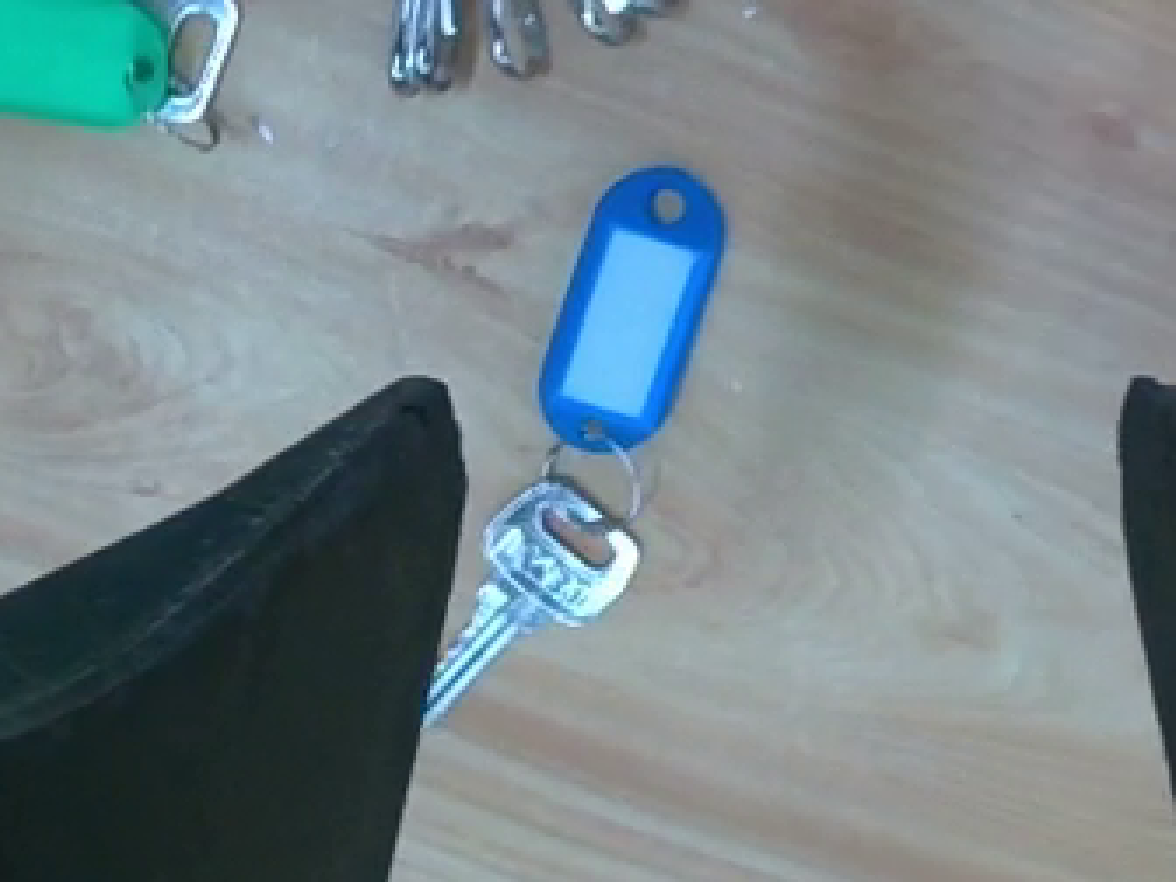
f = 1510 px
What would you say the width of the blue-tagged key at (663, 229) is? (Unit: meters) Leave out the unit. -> 0.023
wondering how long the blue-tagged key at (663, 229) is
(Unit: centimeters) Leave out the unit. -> 5.0
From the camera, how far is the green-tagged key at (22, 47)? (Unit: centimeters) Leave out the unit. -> 24.0
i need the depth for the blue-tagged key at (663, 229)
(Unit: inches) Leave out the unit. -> 9.8
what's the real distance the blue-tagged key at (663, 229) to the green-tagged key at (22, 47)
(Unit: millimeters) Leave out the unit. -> 107
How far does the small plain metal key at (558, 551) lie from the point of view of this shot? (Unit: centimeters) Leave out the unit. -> 25.8
